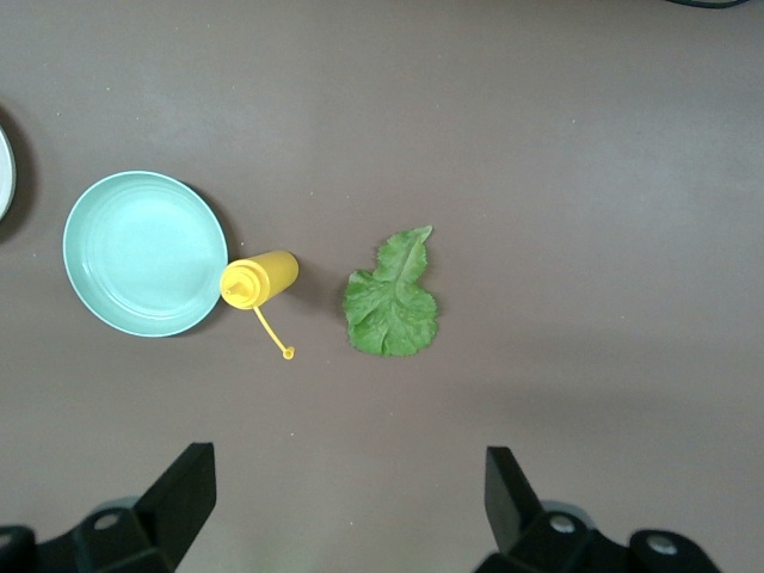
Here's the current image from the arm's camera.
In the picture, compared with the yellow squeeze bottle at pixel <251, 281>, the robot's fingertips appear lower.
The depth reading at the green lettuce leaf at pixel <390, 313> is 22in.
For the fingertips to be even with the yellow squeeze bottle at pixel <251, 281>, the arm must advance 10in.
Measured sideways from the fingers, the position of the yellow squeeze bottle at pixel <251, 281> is 4in left.
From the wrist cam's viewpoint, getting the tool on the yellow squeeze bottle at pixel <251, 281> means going up.
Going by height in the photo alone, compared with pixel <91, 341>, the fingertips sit lower.
